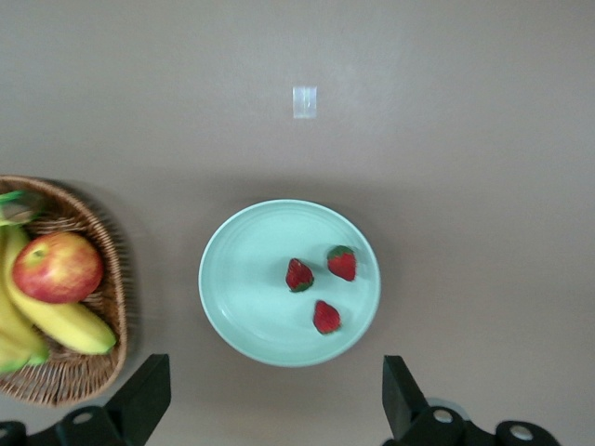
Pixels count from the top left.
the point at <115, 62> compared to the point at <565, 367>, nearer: The point at <115, 62>.
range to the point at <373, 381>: 44.9 cm.
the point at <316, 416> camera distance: 46.5 cm.
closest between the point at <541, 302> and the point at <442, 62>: The point at <442, 62>.
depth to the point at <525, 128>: 36.5 cm.
